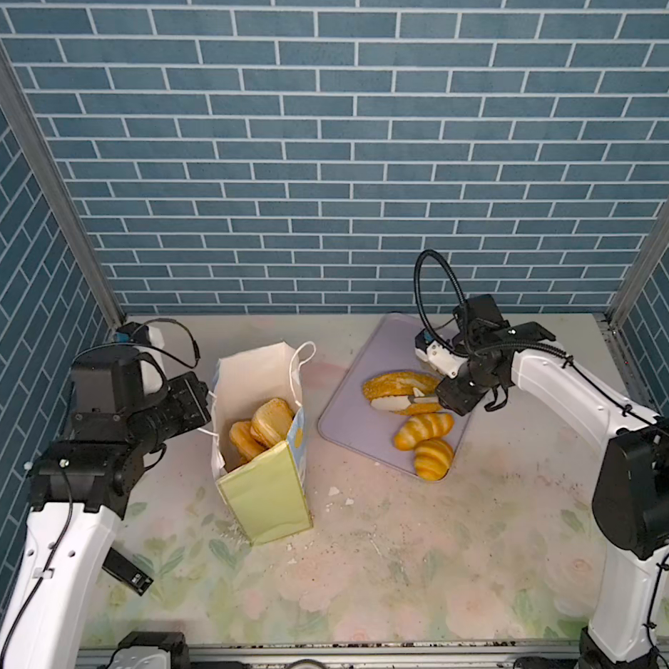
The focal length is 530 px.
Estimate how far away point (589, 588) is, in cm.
85.1
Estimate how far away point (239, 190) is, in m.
1.031
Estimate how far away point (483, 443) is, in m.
1.022
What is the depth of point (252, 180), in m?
1.017
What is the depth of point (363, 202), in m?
1.059
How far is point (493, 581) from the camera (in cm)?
85.4
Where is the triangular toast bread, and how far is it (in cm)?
(270, 425), 82.3 cm
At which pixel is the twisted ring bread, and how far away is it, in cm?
(244, 444), 83.4 cm
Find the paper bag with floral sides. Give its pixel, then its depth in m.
(257, 408), 0.850 m
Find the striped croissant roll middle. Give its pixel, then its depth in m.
(413, 430), 1.003 m
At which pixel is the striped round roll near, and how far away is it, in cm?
(433, 457), 95.1 cm
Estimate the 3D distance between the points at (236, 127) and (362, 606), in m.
0.844
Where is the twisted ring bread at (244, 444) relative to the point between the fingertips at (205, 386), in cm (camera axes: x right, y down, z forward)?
3.7, 9.7, 9.4
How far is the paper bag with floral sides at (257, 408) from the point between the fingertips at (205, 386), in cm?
13.0
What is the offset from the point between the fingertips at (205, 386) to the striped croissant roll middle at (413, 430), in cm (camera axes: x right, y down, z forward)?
32.7, 9.6, 26.3
